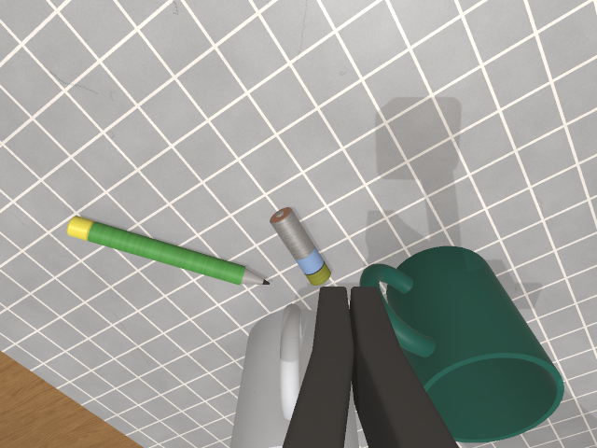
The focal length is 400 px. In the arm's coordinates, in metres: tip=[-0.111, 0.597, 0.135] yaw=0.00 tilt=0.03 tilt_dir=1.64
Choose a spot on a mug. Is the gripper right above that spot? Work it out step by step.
Mug: at (465, 333)
Where the gripper would land: (325, 144)
Gap right in the picture ~ 0.063 m
Gap up in the picture ~ -0.066 m
Picture right, in the arm's axes = (cos(yaw), sin(yaw)) = (cos(0.00), sin(0.00)) = (1.000, 0.000)
Picture up, in the arm's axes = (-sin(yaw), cos(yaw)) = (0.000, 1.000)
Move = gap right * picture right + gap up * picture up = 0.063 * (1.000, 0.000) + (-0.066) * (0.000, 1.000) = (0.063, -0.066) m
Goal = tip + move = (-0.111, 0.597) + (0.063, -0.066) = (-0.048, 0.531) m
Length of the move = sqrt(0.063**2 + (-0.066)**2) = 0.091 m
Lined up (within 0.02 m)? 0.091 >= 0.02, so no
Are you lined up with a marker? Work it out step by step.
Marker: at (161, 251)
Where the gripper would land: (325, 144)
Gap right in the picture ~ -0.094 m
Gap up in the picture ~ -0.061 m
Picture right, in the arm's axes = (cos(yaw), sin(yaw)) = (cos(0.00), sin(0.00)) = (1.000, 0.000)
Picture up, in the arm's axes = (-sin(yaw), cos(yaw)) = (0.000, 1.000)
Move = gap right * picture right + gap up * picture up = -0.094 * (1.000, 0.000) + (-0.061) * (0.000, 1.000) = (-0.094, -0.061) m
Goal = tip + move = (-0.111, 0.597) + (-0.094, -0.061) = (-0.205, 0.536) m
Length of the move = sqrt((-0.094)**2 + (-0.061)**2) = 0.112 m
Lined up (within 0.02 m)? 0.112 >= 0.02, so no
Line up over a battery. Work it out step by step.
Battery: at (300, 245)
Where the gripper would land: (325, 144)
Gap right in the picture ~ -0.013 m
Gap up in the picture ~ -0.054 m
Picture right, in the arm's axes = (cos(yaw), sin(yaw)) = (cos(0.00), sin(0.00)) = (1.000, 0.000)
Picture up, in the arm's axes = (-sin(yaw), cos(yaw)) = (0.000, 1.000)
Move = gap right * picture right + gap up * picture up = -0.013 * (1.000, 0.000) + (-0.054) * (0.000, 1.000) = (-0.013, -0.054) m
Goal = tip + move = (-0.111, 0.597) + (-0.013, -0.054) = (-0.124, 0.543) m
Length of the move = sqrt((-0.013)**2 + (-0.054)**2) = 0.056 m
Lined up already (within 0.02 m)? 0.056 >= 0.02, so no
